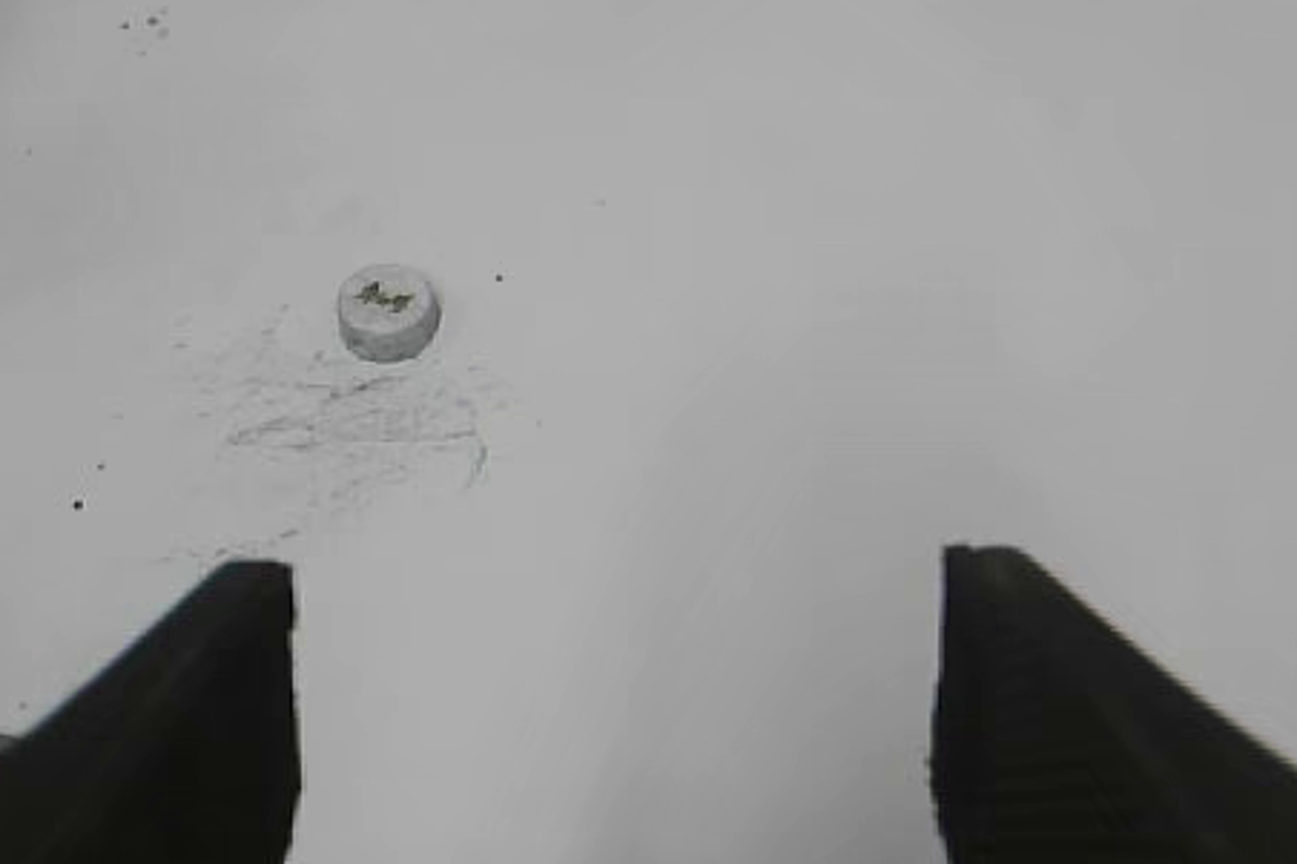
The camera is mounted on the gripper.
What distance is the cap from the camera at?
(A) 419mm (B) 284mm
(A)
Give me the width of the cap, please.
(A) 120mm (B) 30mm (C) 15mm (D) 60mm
(B)
